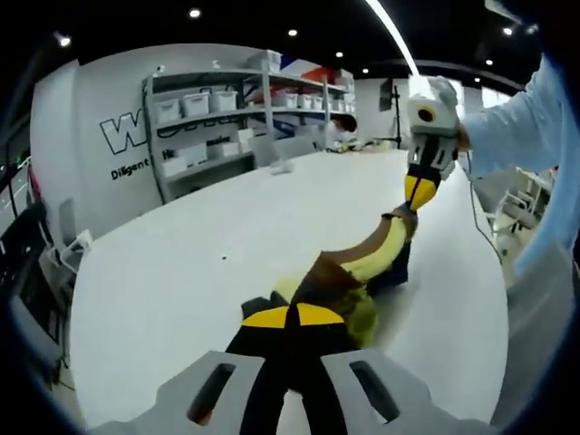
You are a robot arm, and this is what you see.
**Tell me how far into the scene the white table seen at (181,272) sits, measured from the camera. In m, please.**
0.353 metres.

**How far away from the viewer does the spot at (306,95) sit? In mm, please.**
2767 millimetres.

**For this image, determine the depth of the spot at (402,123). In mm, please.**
4283 millimetres.

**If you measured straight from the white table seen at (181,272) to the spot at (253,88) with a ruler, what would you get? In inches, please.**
126.0 inches.

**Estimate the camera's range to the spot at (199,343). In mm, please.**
211 millimetres.

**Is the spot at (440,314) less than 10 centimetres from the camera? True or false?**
False.

